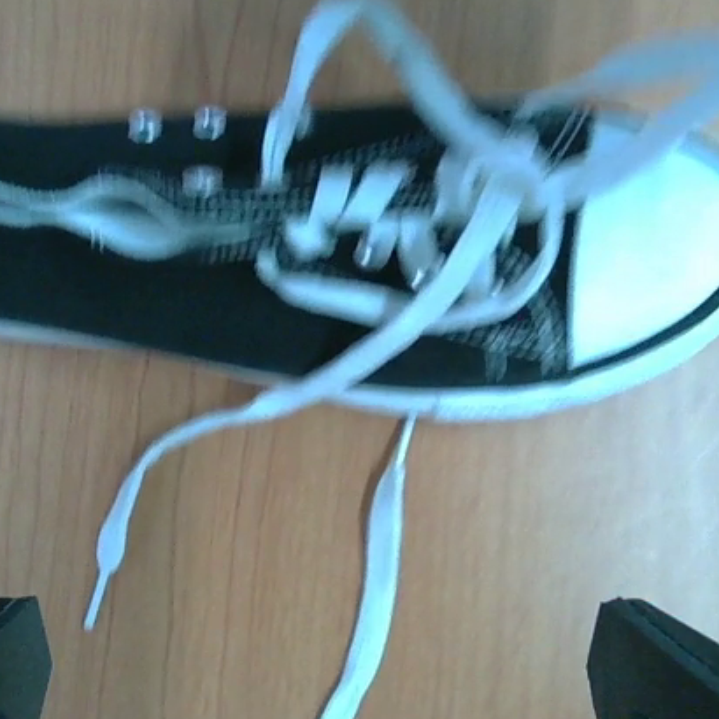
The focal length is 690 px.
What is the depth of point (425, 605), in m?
0.214
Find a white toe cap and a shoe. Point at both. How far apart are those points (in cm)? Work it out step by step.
White toe cap: at (662, 237), depth ≈ 17.7 cm
Shoe: at (444, 258), depth ≈ 17.6 cm
Gap in the image plane ≈ 5.7 cm
Depth gap = 17.7 − 17.6 = 0.1 cm
Distance = √(gap in the image plane² + depth gap²) = √(5.7² + 0.1²) = 5.7 cm
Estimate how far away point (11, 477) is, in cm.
21.9
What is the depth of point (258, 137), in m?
0.183
